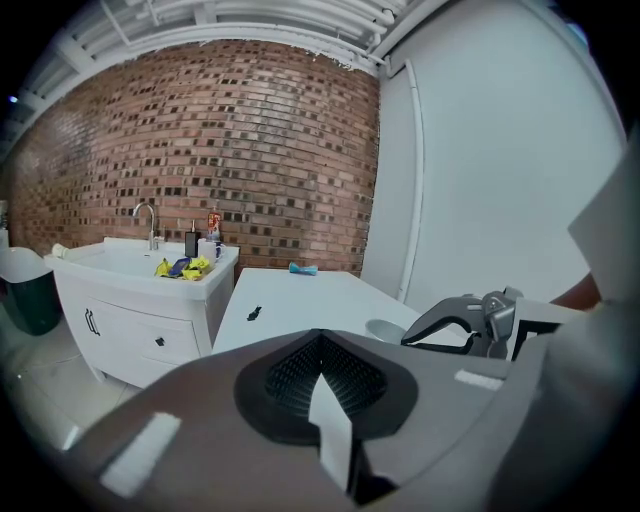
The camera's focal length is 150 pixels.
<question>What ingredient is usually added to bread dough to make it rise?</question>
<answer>Yeast</answer>
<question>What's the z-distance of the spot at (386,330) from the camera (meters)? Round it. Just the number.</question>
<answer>0.23</answer>
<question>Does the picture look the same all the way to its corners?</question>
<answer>No, the wide fisheye view bends the scene and the corners fade to black.</answer>
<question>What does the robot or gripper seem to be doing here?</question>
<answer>It seems to be working around a white table beside a sink, but the exact task isn't clear.</answer>
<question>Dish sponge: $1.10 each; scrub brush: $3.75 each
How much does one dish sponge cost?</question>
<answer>$1.10</answer>
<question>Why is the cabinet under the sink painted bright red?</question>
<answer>It isn't red; it's white.</answer>
